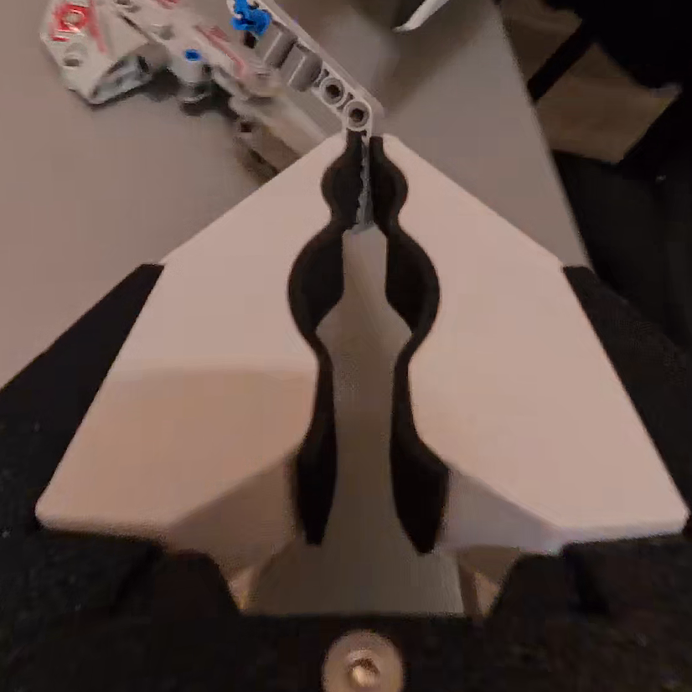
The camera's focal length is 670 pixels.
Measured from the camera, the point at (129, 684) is 0.06 meters away.
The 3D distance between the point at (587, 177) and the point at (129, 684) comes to 0.30 meters.
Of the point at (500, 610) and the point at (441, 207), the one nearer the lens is the point at (500, 610).
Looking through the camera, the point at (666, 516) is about 0.07 meters away.
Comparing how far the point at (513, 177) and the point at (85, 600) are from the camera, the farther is the point at (513, 177).
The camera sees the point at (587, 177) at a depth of 0.30 meters.
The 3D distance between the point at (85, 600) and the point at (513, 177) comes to 0.24 meters.
